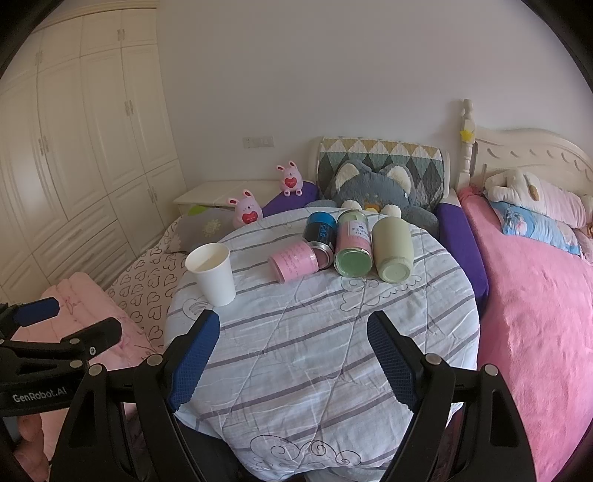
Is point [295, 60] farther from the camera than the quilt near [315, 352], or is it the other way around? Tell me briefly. Point [295, 60], it's more distant.
